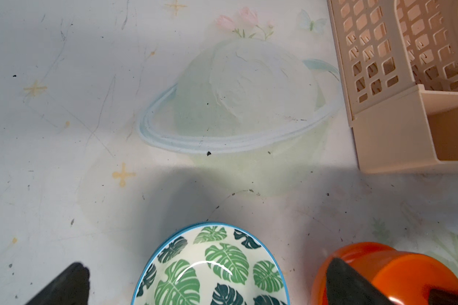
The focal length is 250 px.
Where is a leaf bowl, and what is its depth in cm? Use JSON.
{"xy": [212, 280], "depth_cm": 22.8}
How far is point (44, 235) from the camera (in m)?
0.237
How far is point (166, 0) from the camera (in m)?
0.330
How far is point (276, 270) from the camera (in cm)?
19.9
